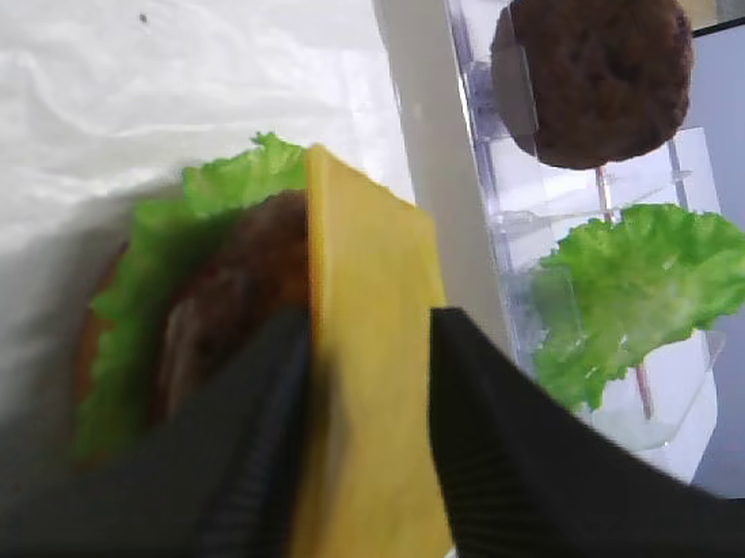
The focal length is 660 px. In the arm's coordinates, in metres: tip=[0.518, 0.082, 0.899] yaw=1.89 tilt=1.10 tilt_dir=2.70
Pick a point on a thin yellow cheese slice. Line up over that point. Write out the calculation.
Thin yellow cheese slice: at (369, 493)
Where the gripper would land: (358, 355)
Error right in the picture ≈ 0.005 m
Error up in the picture ≈ -0.024 m
Picture right, in the arm's axes = (cos(yaw), sin(yaw)) = (cos(1.89), sin(1.89)) = (-0.314, 0.949)
Picture up, in the arm's axes = (-sin(yaw), cos(yaw)) = (-0.949, -0.314)
Move = error right * picture right + error up * picture up = 0.005 * (-0.314, 0.949) + (-0.024) * (-0.949, -0.314) = (0.021, 0.012) m
Goal = tip + move = (0.518, 0.082) + (0.021, 0.012) = (0.539, 0.094) m
Length of the move = sqrt(0.021^2 + 0.012^2) = 0.024 m
Already lined up (within 0.02 m)? 0.024 >= 0.02, so no
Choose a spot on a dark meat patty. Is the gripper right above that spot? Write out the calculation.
Dark meat patty: at (257, 276)
Where the gripper would land: (358, 355)
Error right in the picture ≈ -0.007 m
Error up in the picture ≈ 0.017 m
Picture right, in the arm's axes = (cos(yaw), sin(yaw)) = (cos(1.89), sin(1.89)) = (-0.314, 0.949)
Picture up, in the arm's axes = (-sin(yaw), cos(yaw)) = (-0.949, -0.314)
Move = error right * picture right + error up * picture up = -0.007 * (-0.314, 0.949) + 0.017 * (-0.949, -0.314) = (-0.014, -0.012) m
Goal = tip + move = (0.518, 0.082) + (-0.014, -0.012) = (0.504, 0.070) m
Length of the move = sqrt((-0.014)^2 + (-0.012)^2) = 0.018 m
Lined up (within 0.02 m)? 0.018 < 0.02, so yes
